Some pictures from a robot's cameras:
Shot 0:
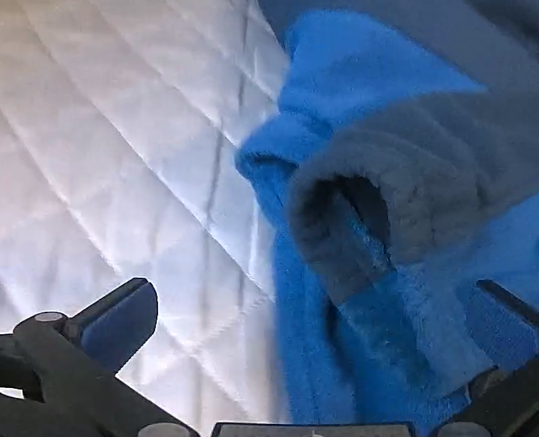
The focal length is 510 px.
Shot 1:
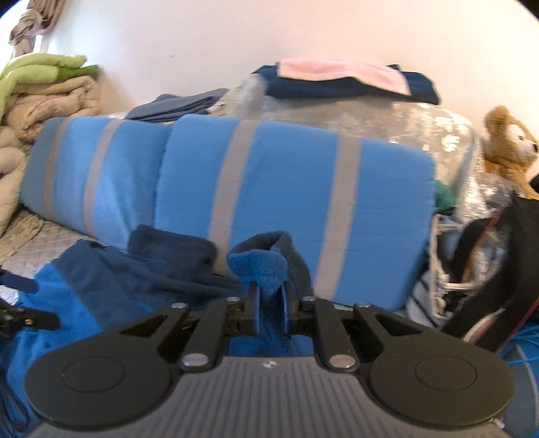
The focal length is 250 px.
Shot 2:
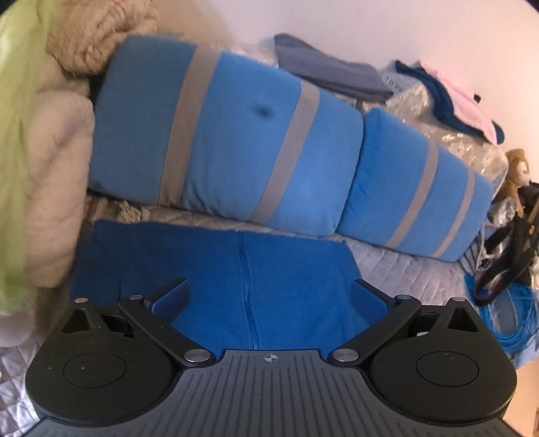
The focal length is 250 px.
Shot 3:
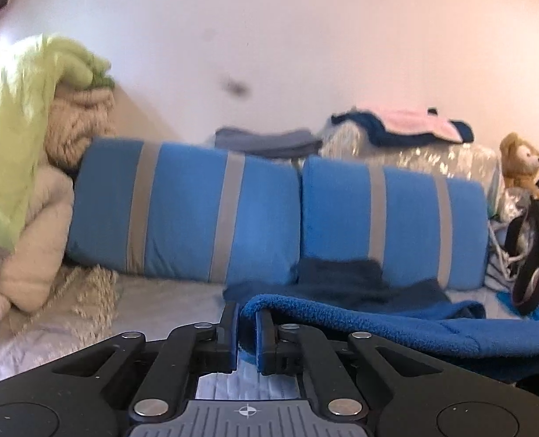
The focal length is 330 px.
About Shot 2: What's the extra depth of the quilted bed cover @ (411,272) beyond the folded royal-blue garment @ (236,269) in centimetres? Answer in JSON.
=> {"answer_cm": 18.4}
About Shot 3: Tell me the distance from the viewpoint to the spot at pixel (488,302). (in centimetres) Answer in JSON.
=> {"answer_cm": 65.9}
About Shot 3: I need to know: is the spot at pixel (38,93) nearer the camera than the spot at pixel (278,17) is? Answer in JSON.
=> {"answer": true}
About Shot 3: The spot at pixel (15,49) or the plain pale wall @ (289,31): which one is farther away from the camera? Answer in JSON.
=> {"answer": "plain pale wall @ (289,31)"}
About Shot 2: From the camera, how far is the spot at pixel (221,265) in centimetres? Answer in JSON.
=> {"answer_cm": 39.0}
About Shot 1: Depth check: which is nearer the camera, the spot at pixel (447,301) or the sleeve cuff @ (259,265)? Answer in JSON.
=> {"answer": "sleeve cuff @ (259,265)"}
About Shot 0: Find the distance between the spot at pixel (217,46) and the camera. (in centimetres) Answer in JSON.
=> {"answer_cm": 27.2}
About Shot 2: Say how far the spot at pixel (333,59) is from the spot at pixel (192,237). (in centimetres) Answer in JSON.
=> {"answer_cm": 51.3}
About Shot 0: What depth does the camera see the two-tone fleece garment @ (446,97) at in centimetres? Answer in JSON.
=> {"answer_cm": 23.0}
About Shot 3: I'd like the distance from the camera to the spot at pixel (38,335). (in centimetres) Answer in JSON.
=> {"answer_cm": 39.5}
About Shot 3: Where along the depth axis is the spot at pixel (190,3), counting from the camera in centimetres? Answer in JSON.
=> {"answer_cm": 83.3}
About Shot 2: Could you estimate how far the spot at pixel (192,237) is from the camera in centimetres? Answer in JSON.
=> {"answer_cm": 40.3}
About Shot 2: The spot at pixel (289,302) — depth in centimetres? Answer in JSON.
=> {"answer_cm": 38.3}
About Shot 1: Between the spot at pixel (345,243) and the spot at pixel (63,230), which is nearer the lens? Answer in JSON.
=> {"answer": "spot at pixel (345,243)"}
